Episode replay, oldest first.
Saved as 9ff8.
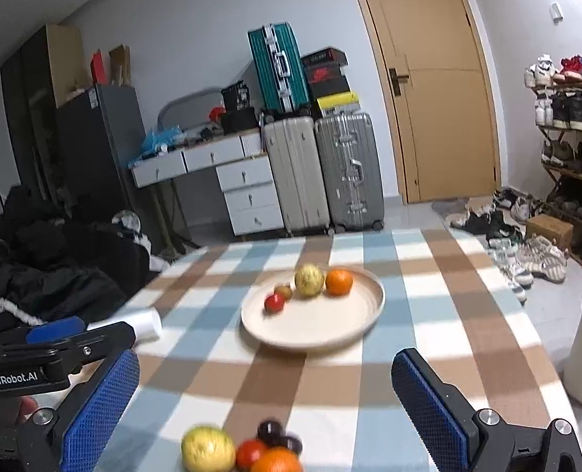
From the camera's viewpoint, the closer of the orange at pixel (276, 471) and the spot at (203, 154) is the orange at pixel (276, 471).
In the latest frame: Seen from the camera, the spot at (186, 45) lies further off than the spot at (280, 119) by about 0.37 meters.
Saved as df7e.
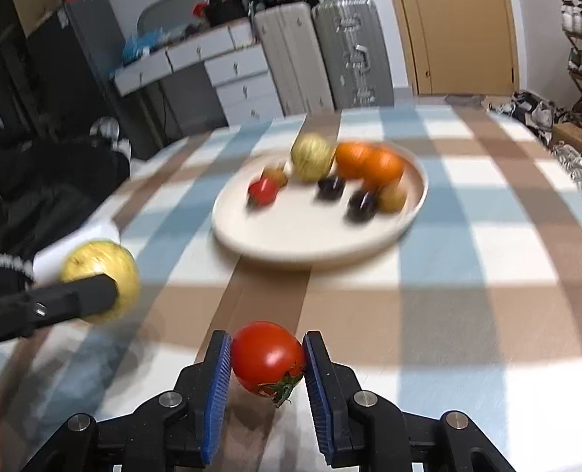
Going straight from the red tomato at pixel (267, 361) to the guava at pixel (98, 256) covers 0.11 meters.
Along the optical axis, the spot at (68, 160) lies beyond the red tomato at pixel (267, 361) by 0.60 meters.
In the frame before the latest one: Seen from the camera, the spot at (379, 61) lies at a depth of 2.36 meters.
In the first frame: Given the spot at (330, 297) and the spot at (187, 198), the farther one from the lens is the spot at (187, 198).
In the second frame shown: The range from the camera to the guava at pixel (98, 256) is 0.14 meters.
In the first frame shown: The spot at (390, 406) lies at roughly 0.27 meters from the camera.
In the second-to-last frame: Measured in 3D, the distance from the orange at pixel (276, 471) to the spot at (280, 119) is 2.06 meters.
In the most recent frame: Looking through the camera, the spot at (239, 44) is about 1.63 meters away.
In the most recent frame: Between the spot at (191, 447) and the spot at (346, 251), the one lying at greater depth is the spot at (346, 251).
